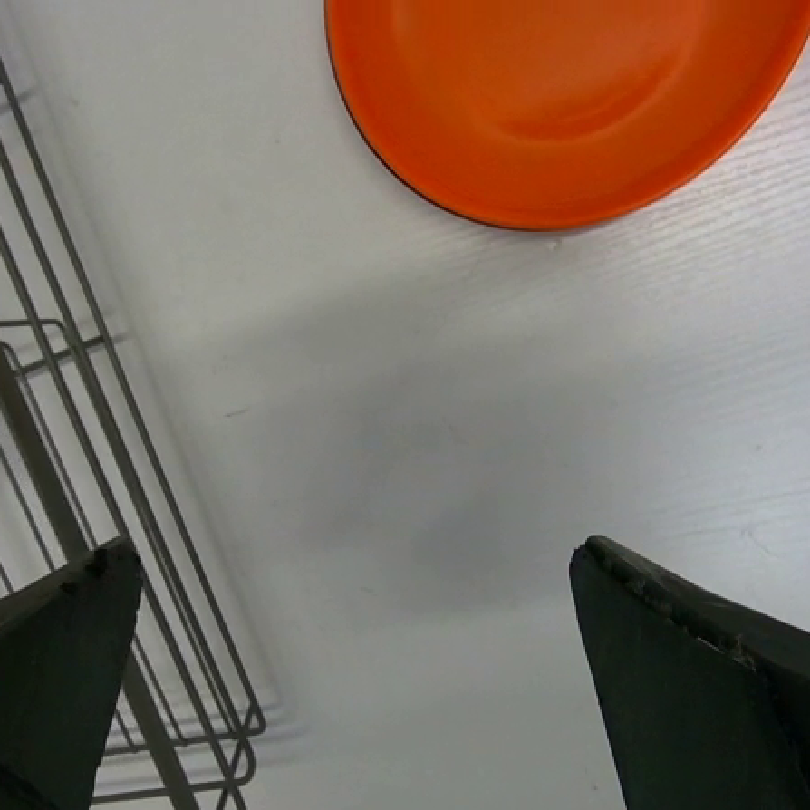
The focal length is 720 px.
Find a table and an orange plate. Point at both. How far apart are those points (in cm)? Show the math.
Table: at (462, 419), depth ≈ 28.5 cm
Orange plate: at (571, 91), depth ≈ 23.6 cm
Gap in the image plane ≈ 11.2 cm
Depth gap = 28.5 - 23.6 = 4.9 cm
Straight-line distance = √(gap in the image plane² + depth gap²) = √(11.2² + 4.9²) = 12.2 cm
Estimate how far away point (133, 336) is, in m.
0.313
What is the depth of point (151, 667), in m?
0.353
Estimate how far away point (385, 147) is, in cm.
24.2
